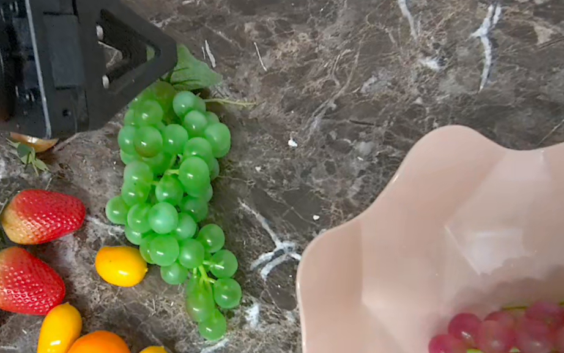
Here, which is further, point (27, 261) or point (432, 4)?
point (432, 4)

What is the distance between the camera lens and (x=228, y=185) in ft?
1.005

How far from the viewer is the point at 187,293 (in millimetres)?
276

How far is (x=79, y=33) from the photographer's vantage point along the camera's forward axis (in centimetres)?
17.5

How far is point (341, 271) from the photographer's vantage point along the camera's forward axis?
0.231 m

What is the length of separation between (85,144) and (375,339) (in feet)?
0.847

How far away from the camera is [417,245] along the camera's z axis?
0.258 meters

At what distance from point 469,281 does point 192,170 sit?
18.1 cm

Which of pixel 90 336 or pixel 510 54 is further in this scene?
pixel 510 54

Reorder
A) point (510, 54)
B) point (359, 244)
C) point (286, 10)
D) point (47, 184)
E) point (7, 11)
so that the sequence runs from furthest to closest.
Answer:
point (286, 10)
point (510, 54)
point (47, 184)
point (359, 244)
point (7, 11)

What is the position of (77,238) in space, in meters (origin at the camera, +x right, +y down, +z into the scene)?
(-0.158, 0.044, 0.294)

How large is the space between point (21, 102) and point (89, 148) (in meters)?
0.153

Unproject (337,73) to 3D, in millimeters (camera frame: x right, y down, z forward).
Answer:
(40, -72, 339)

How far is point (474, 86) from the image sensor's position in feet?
1.084

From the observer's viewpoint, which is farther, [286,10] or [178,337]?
[286,10]

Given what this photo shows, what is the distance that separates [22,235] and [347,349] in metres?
0.232

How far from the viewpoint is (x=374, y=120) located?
12.70 inches

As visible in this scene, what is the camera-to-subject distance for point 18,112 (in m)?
0.178

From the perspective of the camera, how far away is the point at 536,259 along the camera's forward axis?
26.4cm

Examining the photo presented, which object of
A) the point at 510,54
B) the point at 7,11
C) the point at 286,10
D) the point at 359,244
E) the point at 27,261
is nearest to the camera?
the point at 7,11

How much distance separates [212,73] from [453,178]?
184 mm

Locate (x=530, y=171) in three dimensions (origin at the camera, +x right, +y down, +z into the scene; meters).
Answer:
(0.136, 0.000, 0.254)

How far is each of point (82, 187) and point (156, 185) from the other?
3.66 inches
